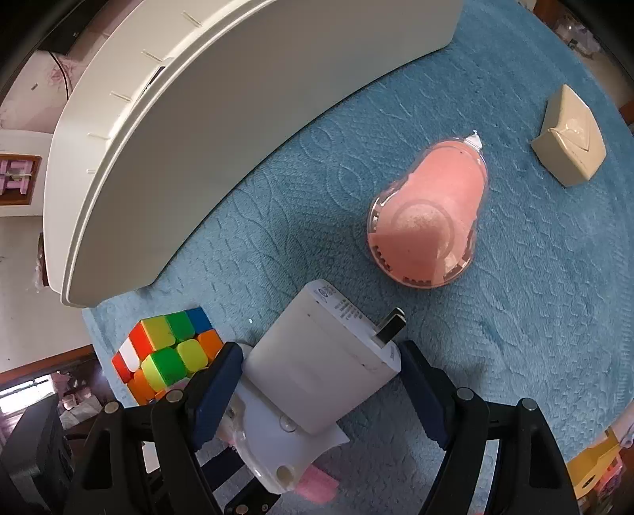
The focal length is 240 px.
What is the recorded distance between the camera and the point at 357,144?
0.329ft

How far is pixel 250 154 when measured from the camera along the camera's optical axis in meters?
0.10

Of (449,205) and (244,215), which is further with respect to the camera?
(244,215)

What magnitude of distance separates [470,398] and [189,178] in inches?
5.22

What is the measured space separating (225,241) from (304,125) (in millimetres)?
74

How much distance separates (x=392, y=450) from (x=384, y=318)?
8.3cm

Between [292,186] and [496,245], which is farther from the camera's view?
[292,186]

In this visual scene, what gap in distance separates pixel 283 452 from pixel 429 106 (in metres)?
0.17

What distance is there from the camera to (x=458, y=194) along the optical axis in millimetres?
78

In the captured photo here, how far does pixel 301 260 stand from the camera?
0.376ft

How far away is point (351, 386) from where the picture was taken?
89mm

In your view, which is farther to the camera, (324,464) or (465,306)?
(324,464)

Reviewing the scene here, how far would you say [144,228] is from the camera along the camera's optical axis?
8.7 cm

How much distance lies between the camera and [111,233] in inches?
2.79

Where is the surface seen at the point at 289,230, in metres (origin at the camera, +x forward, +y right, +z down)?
(0.115, -0.015, -0.024)

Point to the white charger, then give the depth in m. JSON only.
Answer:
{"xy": [321, 365], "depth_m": 0.091}

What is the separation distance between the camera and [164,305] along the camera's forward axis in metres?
0.15

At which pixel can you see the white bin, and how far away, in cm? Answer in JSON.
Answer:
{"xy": [222, 131], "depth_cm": 7.1}

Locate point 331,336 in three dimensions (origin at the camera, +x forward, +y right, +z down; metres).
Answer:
(0.090, 0.004, 0.021)
